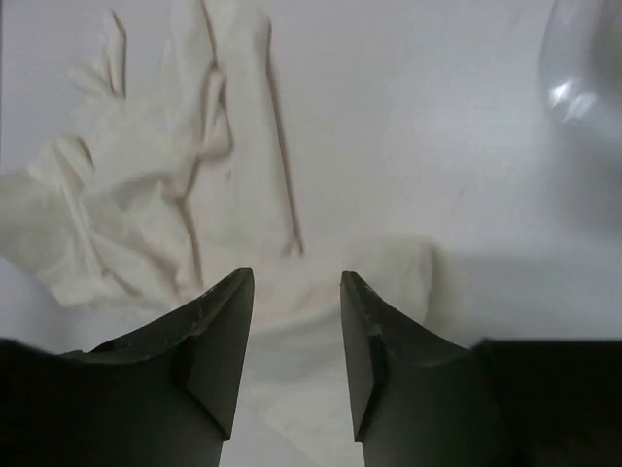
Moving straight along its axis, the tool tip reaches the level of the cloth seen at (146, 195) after 22.7 centimetres.
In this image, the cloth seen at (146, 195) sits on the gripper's left.
